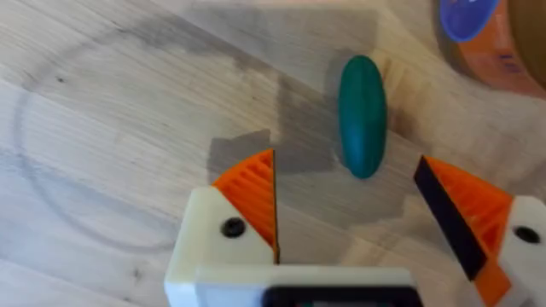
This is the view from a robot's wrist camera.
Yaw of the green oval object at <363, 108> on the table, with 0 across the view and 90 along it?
84°
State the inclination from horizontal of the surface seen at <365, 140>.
11°
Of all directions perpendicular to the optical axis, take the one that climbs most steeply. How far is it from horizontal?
16°
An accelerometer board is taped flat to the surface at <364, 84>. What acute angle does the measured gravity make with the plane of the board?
71°
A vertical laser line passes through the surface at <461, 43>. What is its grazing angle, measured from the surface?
10°
